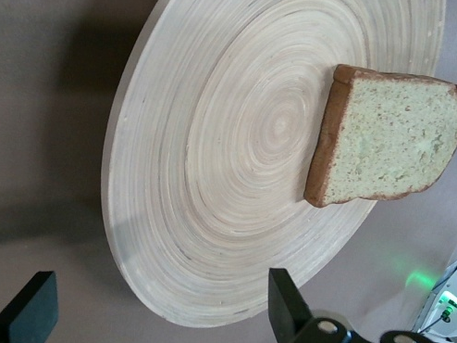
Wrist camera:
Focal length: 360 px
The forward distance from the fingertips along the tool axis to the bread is 0.130 m.
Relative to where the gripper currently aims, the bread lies 0.177 m to the right and 0.062 m up.
